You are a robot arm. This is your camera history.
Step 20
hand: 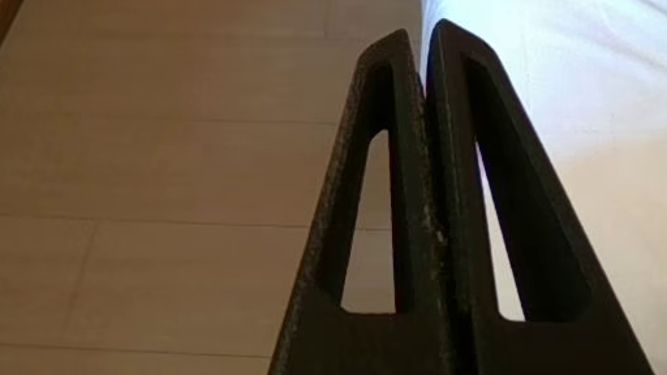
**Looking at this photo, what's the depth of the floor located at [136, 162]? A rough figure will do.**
I'd say 1.3 metres.

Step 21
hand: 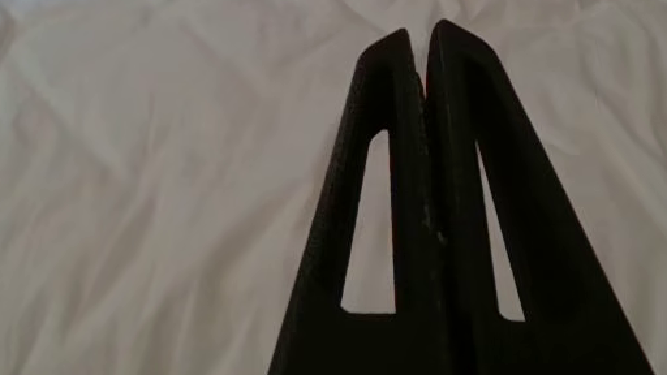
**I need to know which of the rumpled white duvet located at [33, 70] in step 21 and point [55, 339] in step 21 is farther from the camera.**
Farther: the rumpled white duvet located at [33, 70] in step 21

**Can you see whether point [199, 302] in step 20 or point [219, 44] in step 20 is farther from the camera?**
Probably point [219, 44] in step 20.

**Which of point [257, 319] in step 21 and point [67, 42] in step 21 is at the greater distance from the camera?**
The more distant is point [67, 42] in step 21.

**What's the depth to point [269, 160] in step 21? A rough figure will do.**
Its depth is about 0.5 metres.

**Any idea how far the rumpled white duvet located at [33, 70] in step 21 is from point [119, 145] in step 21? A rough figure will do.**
Roughly 0.1 metres in a straight line.

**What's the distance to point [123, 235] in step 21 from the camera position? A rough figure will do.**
Somewhere near 0.5 metres.

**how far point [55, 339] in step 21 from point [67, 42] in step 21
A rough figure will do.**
Just about 0.2 metres.

